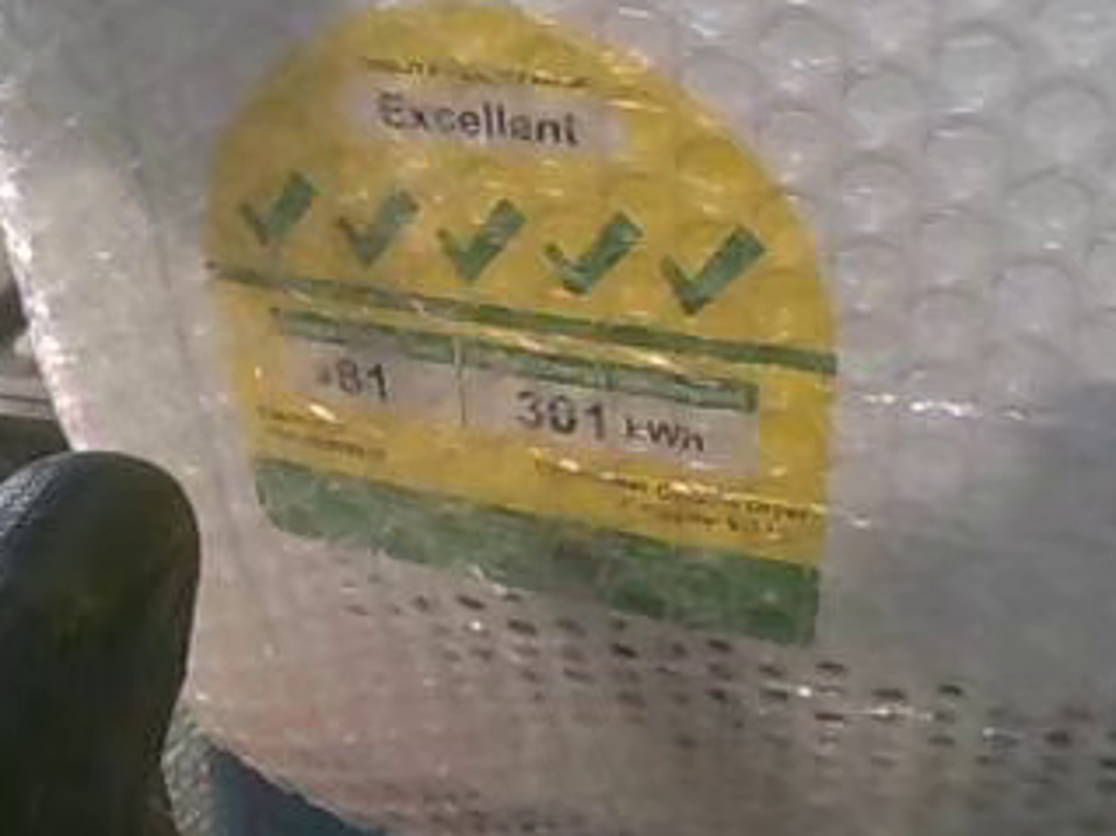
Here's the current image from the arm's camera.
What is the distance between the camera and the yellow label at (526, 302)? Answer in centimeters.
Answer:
17.2 cm
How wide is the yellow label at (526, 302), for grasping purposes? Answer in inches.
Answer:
3.2 in
